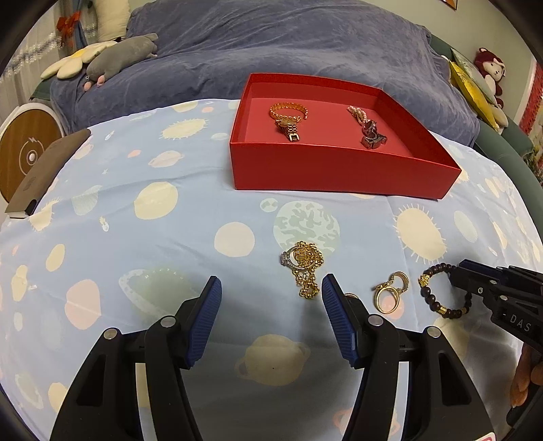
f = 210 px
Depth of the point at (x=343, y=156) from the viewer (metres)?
0.154 metres
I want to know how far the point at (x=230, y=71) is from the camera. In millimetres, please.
577 millimetres
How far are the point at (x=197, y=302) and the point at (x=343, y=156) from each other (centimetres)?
14.5 centimetres
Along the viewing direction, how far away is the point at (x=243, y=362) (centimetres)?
10.5 centimetres
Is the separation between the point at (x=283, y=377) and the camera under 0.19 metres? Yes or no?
yes
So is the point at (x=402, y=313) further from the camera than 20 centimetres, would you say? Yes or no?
no
